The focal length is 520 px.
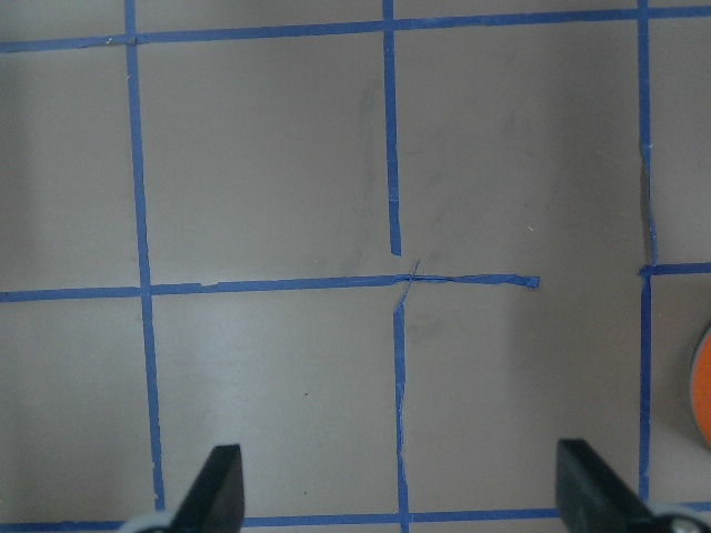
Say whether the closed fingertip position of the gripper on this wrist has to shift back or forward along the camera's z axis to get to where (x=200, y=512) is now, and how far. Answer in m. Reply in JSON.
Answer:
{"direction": "back", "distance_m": 0.049}

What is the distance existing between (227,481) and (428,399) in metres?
0.392

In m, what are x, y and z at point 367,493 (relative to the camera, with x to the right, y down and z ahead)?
(0.010, 0.221, 0.507)

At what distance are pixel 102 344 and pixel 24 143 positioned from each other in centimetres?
20.8

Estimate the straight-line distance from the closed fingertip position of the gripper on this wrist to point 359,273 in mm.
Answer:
340

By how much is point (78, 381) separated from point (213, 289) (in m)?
0.164

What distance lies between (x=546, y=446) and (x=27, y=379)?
514 mm

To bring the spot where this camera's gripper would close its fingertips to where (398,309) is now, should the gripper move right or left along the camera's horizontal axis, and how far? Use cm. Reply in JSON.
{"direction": "right", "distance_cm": 2.8}

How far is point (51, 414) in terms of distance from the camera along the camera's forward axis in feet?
1.674

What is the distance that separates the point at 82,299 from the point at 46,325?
1.81 inches

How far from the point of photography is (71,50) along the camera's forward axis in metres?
0.490

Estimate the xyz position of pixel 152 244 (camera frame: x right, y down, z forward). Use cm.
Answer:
(-19.7, -2.3, 49.9)

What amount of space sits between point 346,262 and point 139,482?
301 mm

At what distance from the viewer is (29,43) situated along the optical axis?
490mm

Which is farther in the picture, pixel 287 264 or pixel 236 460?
pixel 287 264

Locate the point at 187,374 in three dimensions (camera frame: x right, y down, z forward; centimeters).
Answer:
(-16.6, 10.4, 50.5)

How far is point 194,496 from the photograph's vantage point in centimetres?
11.7

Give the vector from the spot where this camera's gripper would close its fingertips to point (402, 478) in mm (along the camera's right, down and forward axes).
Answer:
(33, 148, 345)

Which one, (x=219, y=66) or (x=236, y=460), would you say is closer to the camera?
(x=236, y=460)

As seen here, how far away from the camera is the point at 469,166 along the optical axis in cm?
48.8

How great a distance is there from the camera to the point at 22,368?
1.668 ft

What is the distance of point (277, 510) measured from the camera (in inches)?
20.07

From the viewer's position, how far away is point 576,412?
1.634ft

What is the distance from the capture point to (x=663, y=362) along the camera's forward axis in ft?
1.619

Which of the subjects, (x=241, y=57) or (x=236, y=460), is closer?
(x=236, y=460)
